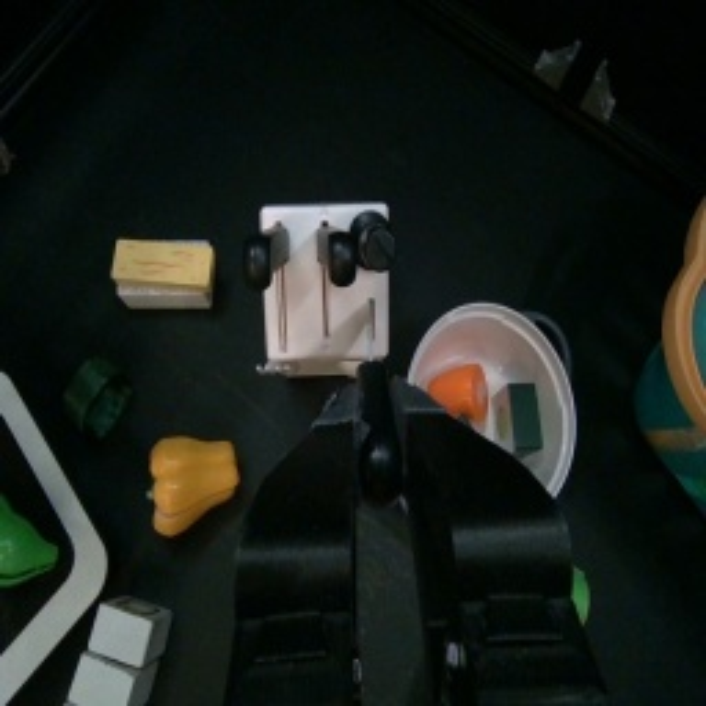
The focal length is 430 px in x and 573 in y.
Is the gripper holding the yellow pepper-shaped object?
No, it's lying on the surface.
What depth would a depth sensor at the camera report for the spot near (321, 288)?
Approximately 23.5 cm.
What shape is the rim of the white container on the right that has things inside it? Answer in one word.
Round
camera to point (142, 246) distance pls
It's about 31.7 cm away.
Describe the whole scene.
A black gripper reaches over a dark surface toward a white toy-like object with black knobs and slots. Around it are a yellow pepper-shaped item, several blocks, a dark green cup-like object and a white bowl with an orange item and a green block inside. Parts of a white-rimmed tray and a teal and orange container show at the sides.
